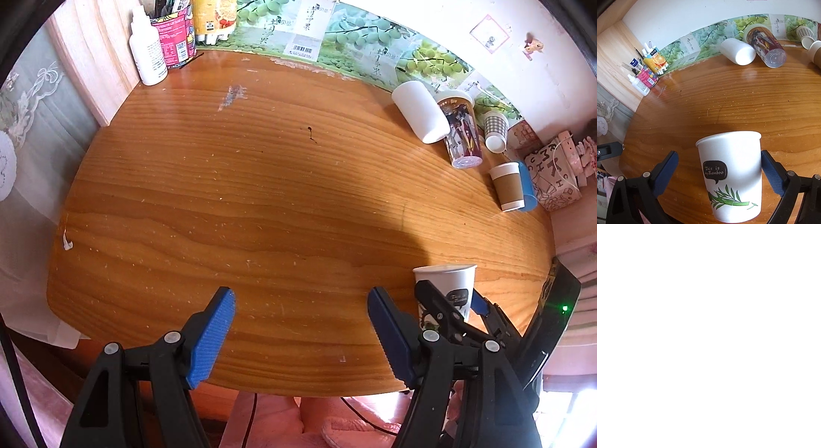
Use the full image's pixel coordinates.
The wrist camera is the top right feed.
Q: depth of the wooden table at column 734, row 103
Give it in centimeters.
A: Approx. 18.6 centimeters.
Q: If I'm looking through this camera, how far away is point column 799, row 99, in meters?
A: Approx. 0.132 meters.
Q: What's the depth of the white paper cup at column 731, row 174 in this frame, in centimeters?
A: Approx. 7.1 centimeters.
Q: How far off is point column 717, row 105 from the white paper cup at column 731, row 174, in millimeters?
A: Approx. 142 millimeters.
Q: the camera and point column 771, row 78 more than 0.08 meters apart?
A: Yes.
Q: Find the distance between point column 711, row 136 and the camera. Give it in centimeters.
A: Approx. 8.6 centimeters.
